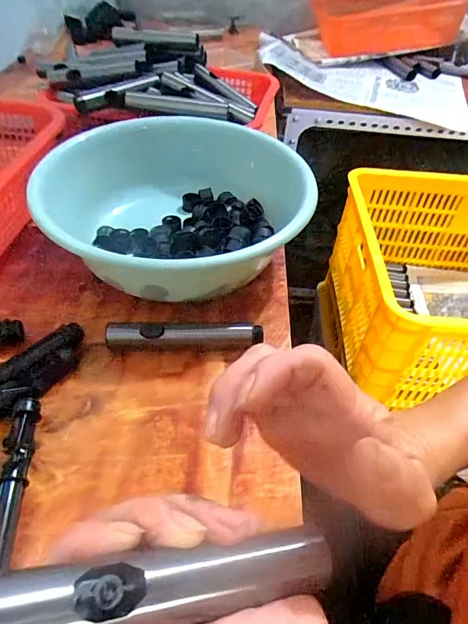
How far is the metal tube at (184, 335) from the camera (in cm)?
40.2
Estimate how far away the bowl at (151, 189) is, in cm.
48.7
